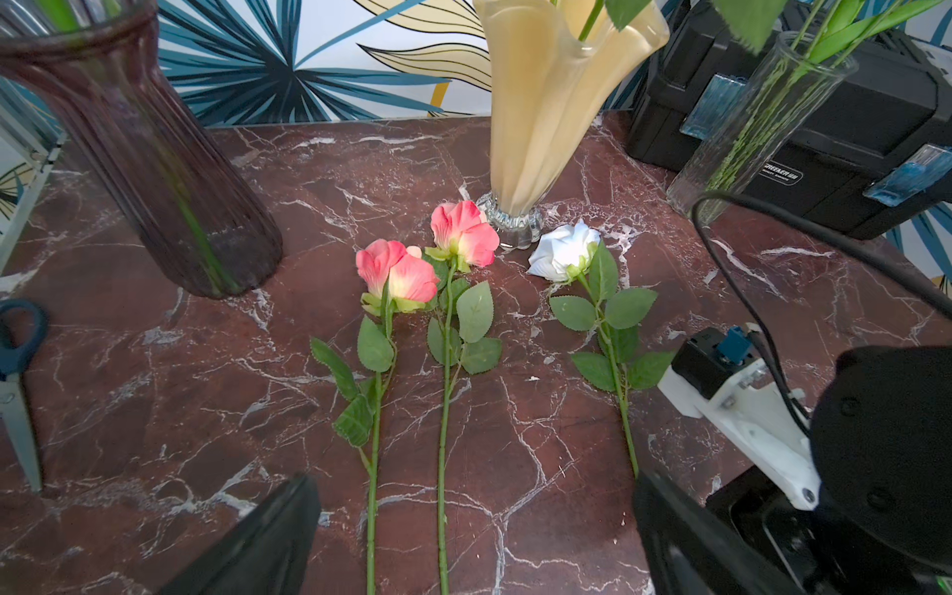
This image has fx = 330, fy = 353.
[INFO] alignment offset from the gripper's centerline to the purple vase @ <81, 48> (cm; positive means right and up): (-19.6, 11.6)
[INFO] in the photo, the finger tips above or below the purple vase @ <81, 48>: below
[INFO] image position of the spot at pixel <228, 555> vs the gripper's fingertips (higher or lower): lower
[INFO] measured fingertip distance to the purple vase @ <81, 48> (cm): 26.6
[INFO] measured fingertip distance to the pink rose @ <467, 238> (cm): 28.4
